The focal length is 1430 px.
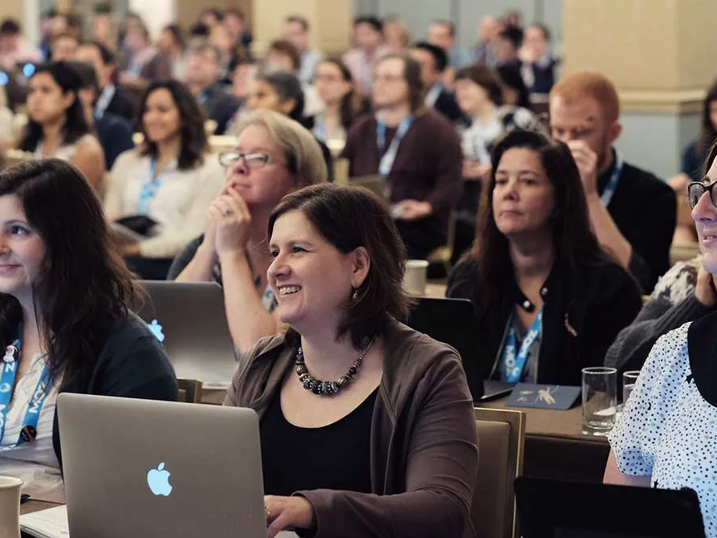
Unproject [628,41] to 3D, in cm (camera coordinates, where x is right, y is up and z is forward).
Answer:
(149, 126, 792)

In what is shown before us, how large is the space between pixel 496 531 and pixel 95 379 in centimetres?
87

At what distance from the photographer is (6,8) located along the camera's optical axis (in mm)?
16113

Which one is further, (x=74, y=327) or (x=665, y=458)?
(x=74, y=327)

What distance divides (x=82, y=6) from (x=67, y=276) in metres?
18.5

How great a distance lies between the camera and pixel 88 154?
6774mm

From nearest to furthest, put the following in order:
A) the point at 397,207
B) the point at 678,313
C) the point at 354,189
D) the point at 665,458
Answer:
the point at 665,458, the point at 354,189, the point at 678,313, the point at 397,207

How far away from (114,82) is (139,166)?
19.1 feet

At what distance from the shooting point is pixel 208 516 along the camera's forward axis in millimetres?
2081

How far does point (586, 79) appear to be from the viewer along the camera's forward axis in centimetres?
500

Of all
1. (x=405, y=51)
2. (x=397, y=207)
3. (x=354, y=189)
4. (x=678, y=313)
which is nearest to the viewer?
(x=354, y=189)

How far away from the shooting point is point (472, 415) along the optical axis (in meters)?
2.47

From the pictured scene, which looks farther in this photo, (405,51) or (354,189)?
(405,51)

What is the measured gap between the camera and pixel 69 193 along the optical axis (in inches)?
117

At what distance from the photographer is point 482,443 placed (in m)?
2.66

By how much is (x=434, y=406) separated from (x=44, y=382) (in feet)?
3.00

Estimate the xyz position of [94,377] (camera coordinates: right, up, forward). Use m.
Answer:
(-0.54, -0.22, 2.89)

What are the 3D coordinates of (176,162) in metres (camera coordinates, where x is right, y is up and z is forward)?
(-0.81, 0.47, 6.30)

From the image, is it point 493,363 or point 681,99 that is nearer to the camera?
point 493,363

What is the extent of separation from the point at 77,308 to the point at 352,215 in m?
0.68

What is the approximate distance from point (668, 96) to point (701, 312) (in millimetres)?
4861

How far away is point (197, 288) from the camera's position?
365 centimetres

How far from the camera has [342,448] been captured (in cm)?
249
